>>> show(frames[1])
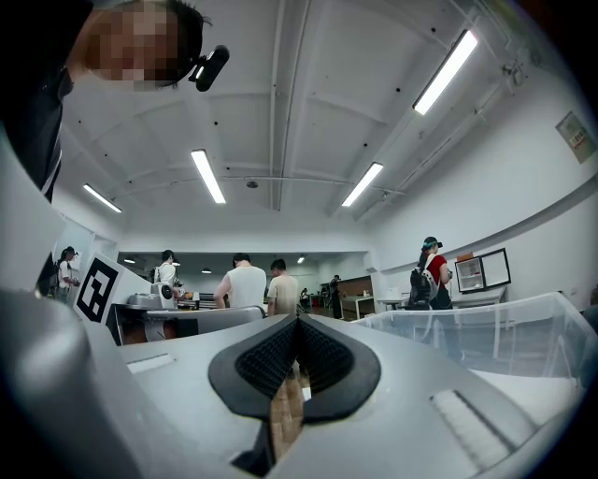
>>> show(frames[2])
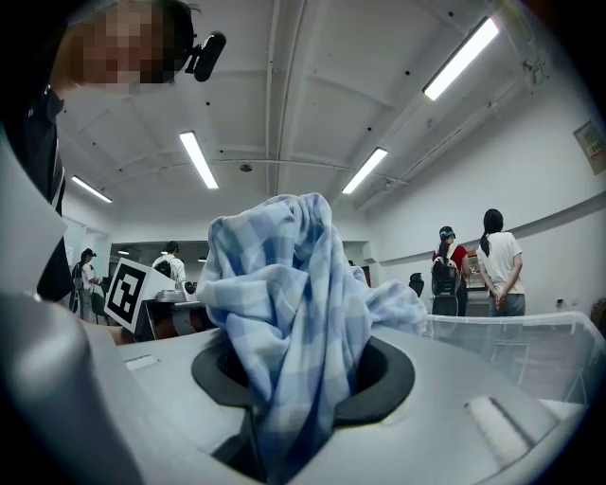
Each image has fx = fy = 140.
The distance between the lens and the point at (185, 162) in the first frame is 2.07 meters.
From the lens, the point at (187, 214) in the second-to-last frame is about 3.06 meters away.
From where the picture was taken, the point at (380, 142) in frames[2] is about 1.75 meters away.
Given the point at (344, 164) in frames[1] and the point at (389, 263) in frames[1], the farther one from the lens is the point at (389, 263) in frames[1].
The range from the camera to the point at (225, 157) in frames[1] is 2.20 meters.
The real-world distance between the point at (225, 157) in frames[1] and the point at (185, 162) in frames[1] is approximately 0.85 meters.
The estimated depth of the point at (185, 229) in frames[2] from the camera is 2.72 meters.
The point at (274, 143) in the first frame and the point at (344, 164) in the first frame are 1.34 meters apart.
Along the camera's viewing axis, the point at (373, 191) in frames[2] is 3.13 meters out.
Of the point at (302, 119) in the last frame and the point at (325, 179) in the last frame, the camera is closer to the point at (302, 119) in the last frame.
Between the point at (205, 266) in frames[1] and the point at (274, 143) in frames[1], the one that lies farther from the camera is the point at (205, 266) in frames[1].
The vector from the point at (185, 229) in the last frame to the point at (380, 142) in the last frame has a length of 4.17 meters.
